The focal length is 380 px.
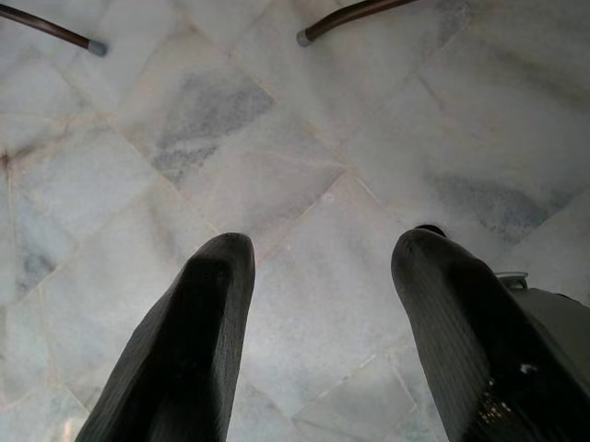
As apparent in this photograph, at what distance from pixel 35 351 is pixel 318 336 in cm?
60.1

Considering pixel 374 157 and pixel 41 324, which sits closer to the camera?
pixel 374 157

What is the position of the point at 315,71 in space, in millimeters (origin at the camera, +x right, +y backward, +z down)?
(33, -675, -266)

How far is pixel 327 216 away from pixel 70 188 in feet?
1.76

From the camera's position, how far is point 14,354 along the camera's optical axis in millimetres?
799

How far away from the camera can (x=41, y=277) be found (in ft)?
2.59

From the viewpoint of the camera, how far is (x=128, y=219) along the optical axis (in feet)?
2.45

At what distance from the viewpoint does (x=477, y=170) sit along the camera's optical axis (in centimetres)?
62.4

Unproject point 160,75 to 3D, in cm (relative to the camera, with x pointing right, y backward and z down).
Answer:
(-26.6, -73.7, -28.4)

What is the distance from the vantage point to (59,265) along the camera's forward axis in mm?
780

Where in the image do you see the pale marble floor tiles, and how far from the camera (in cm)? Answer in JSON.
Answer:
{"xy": [277, 166], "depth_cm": 68.5}

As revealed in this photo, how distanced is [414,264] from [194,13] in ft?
2.58

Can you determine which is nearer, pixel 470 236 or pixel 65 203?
pixel 470 236

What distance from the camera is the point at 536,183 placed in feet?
1.99

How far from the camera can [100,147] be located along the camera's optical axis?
30.14 inches

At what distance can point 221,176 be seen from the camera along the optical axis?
706mm

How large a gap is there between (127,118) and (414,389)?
733 mm
